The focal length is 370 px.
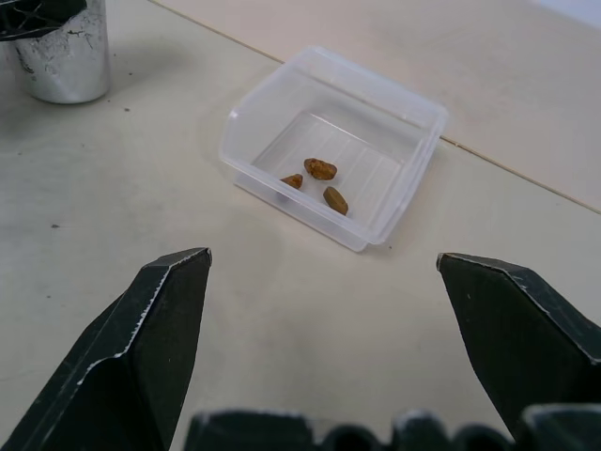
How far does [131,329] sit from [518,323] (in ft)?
0.233

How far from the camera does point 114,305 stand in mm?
68

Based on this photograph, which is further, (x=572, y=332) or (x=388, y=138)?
(x=388, y=138)

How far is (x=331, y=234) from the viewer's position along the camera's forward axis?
0.712 feet

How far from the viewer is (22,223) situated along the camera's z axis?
186mm

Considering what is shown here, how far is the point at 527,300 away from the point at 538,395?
0.017 meters

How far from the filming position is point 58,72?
216 millimetres

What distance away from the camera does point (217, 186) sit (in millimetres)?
225

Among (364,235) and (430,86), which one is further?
(430,86)

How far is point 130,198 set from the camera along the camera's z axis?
0.207 m

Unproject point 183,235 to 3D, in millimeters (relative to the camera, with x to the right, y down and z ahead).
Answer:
(-60, 5, 200)

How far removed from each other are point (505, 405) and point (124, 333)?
0.075m

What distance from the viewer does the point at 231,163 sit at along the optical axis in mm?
221

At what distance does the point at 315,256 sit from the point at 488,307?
5.24 inches

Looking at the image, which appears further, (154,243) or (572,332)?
(154,243)

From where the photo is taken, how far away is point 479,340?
83 mm

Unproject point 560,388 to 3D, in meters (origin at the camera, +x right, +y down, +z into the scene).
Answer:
(0.045, 0.028, 0.062)

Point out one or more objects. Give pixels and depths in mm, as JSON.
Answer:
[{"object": "box", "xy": [394, 122], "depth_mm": 287}]
